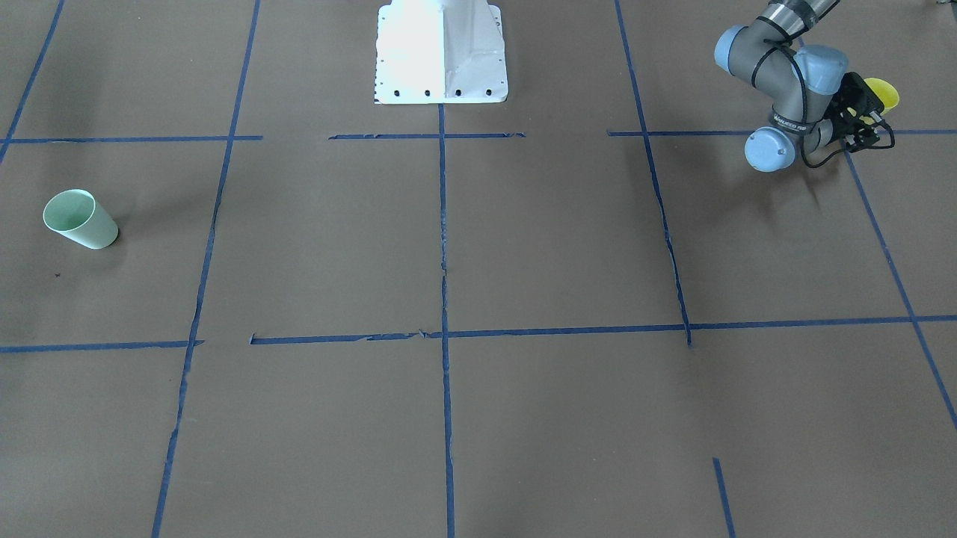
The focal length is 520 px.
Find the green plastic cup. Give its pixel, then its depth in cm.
(75, 214), 85.0 cm
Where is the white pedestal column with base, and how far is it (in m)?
(428, 51), 1.000 m
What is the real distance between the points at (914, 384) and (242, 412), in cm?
106.4
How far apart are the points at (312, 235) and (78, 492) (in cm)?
49.1
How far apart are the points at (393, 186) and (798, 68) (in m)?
0.680
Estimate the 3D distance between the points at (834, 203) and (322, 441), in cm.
99.8
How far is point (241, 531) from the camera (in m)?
0.708
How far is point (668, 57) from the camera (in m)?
1.112
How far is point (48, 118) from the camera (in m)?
0.968
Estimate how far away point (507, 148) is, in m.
0.991
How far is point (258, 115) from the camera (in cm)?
99.8
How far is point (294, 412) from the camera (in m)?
0.778
